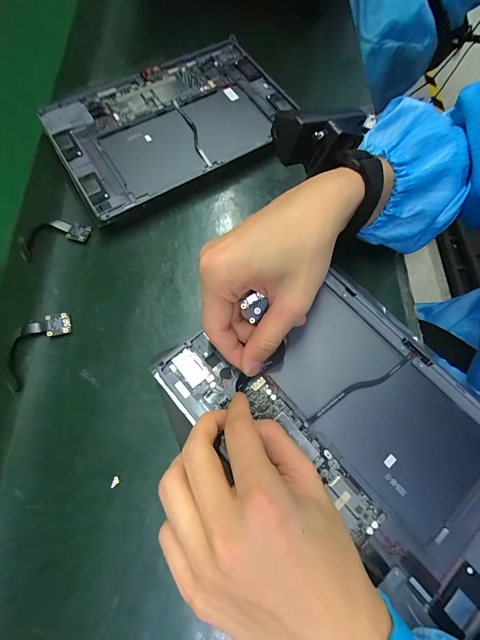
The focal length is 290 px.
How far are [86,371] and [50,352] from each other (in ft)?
0.12

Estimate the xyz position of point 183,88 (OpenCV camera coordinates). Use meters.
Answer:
(-0.067, -0.275, 0.348)

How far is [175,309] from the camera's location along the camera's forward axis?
0.27 m

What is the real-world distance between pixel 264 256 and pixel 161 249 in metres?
0.15

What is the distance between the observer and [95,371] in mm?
252

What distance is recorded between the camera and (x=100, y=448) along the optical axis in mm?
234

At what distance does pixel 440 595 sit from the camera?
0.18 m

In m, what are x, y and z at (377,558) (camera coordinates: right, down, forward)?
(0.089, 0.154, 0.190)

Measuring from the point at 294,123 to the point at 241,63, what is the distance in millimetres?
240

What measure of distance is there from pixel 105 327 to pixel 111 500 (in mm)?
139

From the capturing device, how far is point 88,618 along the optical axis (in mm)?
198

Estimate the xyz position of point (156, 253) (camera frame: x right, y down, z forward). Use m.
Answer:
(-0.084, -0.067, 0.293)

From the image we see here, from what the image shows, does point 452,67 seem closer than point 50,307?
No

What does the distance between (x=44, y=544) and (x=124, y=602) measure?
0.07 m

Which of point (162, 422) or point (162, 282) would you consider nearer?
point (162, 422)

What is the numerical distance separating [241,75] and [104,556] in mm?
506

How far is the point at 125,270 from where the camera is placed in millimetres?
284

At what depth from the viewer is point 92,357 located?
0.26m

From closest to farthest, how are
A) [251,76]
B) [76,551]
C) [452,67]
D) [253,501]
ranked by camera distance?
[253,501]
[76,551]
[251,76]
[452,67]

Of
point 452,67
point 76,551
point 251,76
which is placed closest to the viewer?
point 76,551

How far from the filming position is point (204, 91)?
1.140 feet

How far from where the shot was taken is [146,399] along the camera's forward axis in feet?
0.81
